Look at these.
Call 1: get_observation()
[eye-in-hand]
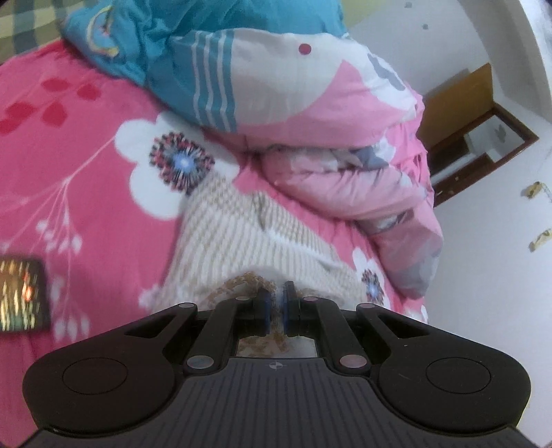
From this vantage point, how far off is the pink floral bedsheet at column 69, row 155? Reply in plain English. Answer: Approximately 240 millimeters.
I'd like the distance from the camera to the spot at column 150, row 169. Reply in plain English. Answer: 337 millimeters from the camera.
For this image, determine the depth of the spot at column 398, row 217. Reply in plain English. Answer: The camera is 720 millimeters from the spot at column 398, row 217.
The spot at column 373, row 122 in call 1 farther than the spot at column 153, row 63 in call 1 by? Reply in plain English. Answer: Around 103 millimeters, I think.
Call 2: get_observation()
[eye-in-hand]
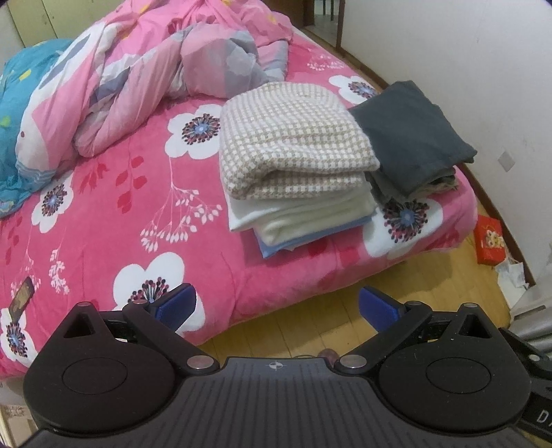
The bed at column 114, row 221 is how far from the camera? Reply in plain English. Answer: The camera is 597 millimeters from the bed at column 114, row 221.
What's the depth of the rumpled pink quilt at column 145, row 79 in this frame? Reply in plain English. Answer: Around 643 millimeters.
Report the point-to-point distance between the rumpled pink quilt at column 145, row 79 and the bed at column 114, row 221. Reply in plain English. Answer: 450 millimeters or so.
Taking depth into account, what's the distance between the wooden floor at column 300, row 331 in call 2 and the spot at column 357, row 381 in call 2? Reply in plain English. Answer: Approximately 927 millimeters.
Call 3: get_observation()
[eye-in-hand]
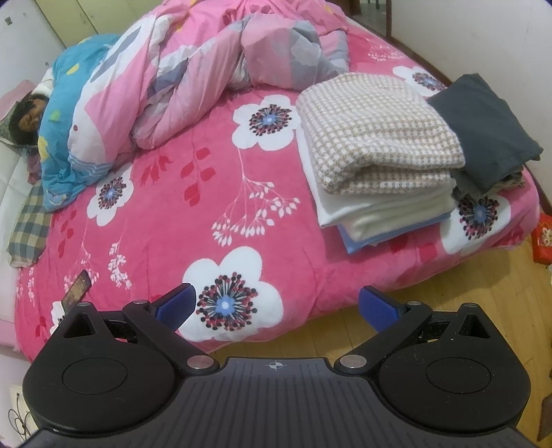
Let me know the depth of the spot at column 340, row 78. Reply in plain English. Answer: 457 millimeters or so.
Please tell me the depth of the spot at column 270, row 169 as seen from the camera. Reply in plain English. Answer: Close to 642 millimeters.
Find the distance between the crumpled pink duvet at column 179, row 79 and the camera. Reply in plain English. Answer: Around 692 millimeters.
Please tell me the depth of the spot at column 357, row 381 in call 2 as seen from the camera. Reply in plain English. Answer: Depth: 55 millimeters.
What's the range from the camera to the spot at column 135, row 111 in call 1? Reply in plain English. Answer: 351 millimeters from the camera.
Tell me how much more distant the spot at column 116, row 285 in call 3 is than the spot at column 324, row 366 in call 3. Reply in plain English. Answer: About 530 millimeters.
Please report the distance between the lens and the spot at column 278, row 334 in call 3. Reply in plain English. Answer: 523 millimeters or so.
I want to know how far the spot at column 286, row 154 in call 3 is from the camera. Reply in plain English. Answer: 652 millimeters or so.
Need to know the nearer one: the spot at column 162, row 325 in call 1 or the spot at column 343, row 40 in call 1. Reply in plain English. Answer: Closer: the spot at column 162, row 325 in call 1
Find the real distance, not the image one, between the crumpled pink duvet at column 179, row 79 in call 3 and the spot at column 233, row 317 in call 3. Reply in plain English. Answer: Somewhere around 720 millimeters.
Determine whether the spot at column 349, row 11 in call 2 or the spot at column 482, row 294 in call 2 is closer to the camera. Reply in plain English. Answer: The spot at column 482, row 294 in call 2 is the nearer one.
